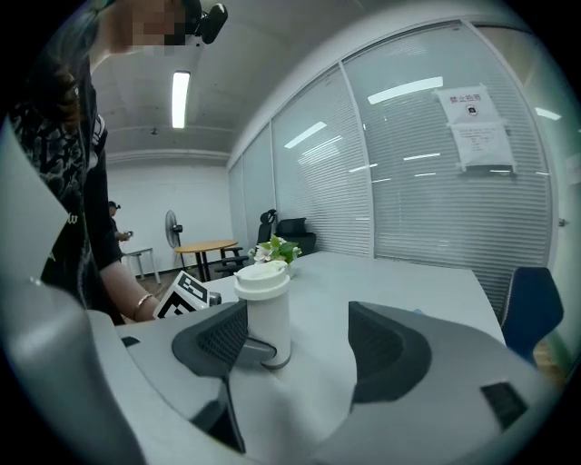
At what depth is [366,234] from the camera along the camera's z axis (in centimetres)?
84.4

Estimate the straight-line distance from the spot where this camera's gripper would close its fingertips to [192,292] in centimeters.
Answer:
15.3

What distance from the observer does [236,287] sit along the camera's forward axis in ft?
0.614

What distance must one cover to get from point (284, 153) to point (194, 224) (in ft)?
9.596

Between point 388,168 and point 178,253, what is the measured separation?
4077 mm

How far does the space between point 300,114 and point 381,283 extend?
63.40 inches

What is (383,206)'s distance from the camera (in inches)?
29.39

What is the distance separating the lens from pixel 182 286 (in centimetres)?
15.8

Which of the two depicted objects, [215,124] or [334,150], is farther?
[215,124]

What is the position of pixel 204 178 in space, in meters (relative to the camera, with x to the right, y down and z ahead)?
(-2.309, -1.526, 3.090)

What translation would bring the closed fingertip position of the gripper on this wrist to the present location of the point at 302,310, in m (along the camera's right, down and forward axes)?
(0.039, 0.176, 0.289)

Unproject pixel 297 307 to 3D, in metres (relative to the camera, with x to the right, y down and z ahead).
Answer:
(0.015, 0.228, 0.412)

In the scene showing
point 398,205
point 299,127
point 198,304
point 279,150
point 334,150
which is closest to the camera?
point 198,304

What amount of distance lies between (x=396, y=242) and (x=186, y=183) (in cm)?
418.2

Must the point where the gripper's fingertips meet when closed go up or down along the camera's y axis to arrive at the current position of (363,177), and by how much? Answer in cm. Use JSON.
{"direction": "up", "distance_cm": 44.0}

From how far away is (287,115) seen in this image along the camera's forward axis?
128.4 cm

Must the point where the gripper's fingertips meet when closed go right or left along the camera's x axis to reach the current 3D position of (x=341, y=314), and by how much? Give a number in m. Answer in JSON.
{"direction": "right", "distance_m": 0.149}

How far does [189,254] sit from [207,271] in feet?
4.405

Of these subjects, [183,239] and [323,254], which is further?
[183,239]

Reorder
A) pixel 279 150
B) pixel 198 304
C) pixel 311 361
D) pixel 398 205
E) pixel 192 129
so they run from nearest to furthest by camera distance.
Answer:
pixel 198 304 < pixel 311 361 < pixel 398 205 < pixel 279 150 < pixel 192 129

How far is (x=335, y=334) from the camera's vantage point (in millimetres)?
283

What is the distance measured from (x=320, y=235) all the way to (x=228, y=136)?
3928mm

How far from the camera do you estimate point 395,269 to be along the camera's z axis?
594 millimetres

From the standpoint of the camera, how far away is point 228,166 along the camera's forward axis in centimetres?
321.6

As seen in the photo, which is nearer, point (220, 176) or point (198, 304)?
point (198, 304)

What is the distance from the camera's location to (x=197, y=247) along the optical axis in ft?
5.965

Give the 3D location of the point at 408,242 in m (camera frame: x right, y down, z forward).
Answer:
(0.670, 0.038, 0.657)
